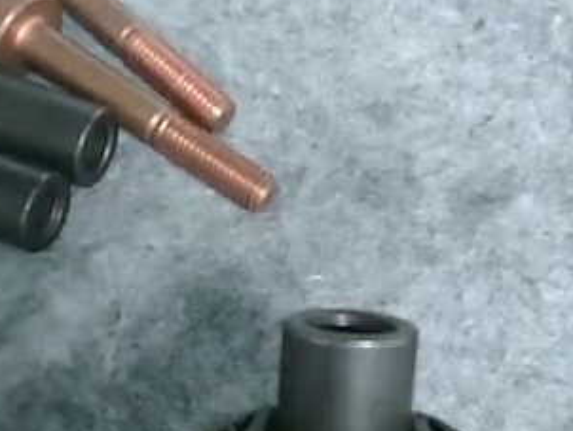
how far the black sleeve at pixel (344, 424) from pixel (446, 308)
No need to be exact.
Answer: approximately 0.06 meters
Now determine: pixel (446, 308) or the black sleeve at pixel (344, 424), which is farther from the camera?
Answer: pixel (446, 308)
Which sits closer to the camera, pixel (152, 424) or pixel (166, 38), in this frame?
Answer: pixel (152, 424)
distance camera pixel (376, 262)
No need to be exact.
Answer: approximately 0.18 meters
